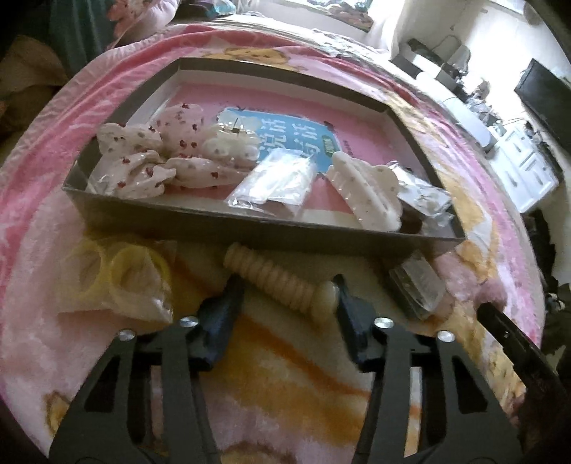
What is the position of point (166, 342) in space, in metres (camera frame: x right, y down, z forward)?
(-0.041, 0.040, 0.061)

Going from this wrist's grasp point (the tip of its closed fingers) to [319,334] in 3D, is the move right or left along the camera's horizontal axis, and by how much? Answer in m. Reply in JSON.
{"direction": "right", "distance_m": 0.020}

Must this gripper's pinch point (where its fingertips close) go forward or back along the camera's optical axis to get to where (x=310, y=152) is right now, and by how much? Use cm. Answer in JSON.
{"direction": "forward", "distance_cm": 6.1}

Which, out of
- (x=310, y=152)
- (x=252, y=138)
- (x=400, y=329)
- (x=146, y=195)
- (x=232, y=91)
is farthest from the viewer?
(x=232, y=91)

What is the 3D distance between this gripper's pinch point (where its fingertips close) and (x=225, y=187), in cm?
7.1

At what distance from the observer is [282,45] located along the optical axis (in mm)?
404

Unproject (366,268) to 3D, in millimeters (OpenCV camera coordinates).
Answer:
(57, 28, 144)

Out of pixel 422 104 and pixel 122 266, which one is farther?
pixel 422 104

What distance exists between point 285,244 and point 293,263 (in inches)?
0.68

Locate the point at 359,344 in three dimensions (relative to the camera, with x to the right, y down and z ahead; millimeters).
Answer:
(26, 42, 67)

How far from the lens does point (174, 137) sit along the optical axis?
0.424 feet

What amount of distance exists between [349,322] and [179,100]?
0.838 feet

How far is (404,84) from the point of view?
1.954 ft

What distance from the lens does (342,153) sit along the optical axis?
0.16m

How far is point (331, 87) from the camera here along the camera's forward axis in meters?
0.24

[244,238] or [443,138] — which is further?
[443,138]

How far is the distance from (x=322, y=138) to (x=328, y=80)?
0.25 m

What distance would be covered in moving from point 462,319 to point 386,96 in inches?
19.03

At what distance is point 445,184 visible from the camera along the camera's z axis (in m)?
0.27

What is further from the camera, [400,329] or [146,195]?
[146,195]

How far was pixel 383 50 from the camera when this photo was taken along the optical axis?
1710 millimetres

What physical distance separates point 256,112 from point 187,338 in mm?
216

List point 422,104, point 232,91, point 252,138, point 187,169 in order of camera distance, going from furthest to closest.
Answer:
point 422,104 > point 232,91 > point 252,138 > point 187,169

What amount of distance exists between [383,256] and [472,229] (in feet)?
0.70

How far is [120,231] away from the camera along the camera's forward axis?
0.338 ft

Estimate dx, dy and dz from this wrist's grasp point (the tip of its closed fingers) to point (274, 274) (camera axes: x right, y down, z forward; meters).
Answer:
(-0.005, -0.011, -0.019)

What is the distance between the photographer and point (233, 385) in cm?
8.4
